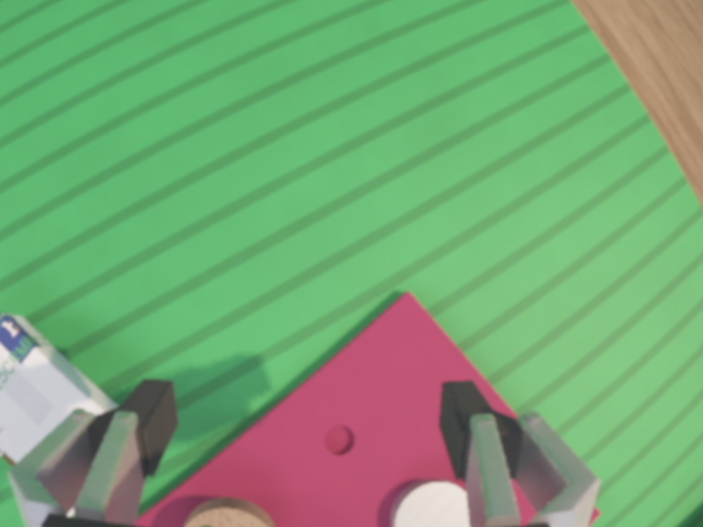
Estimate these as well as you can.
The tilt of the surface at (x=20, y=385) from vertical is 90 degrees.
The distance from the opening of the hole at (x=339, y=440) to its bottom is 0.4 centimetres.
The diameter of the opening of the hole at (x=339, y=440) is 1.5 centimetres.
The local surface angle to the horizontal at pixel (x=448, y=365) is 0 degrees.
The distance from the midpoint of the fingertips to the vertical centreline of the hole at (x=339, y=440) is 3.3 centimetres.
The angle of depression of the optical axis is 78 degrees.
